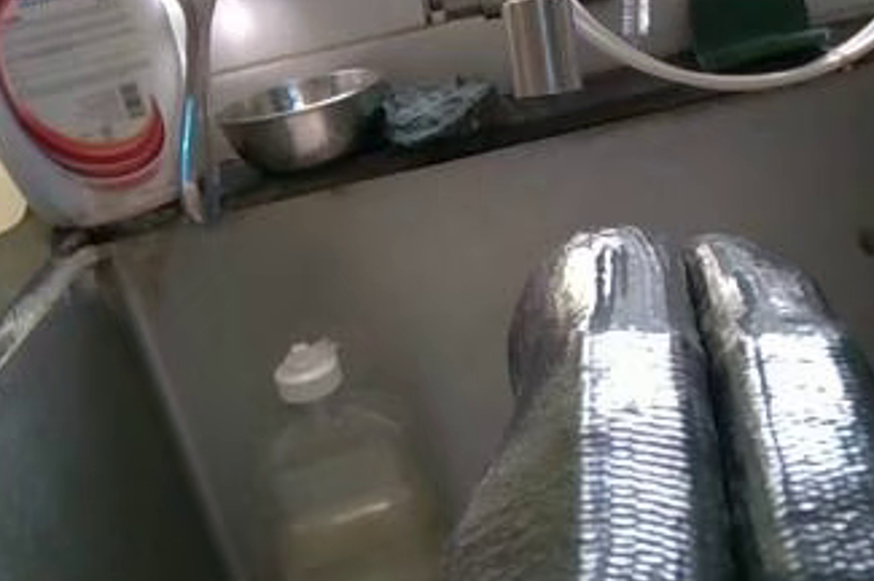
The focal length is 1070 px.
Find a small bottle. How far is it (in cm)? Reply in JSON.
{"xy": [359, 525], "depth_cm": 50.7}
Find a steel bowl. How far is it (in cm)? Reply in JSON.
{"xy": [310, 122], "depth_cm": 51.7}
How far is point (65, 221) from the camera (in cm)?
50.9
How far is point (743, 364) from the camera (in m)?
0.07
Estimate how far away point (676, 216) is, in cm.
56.6
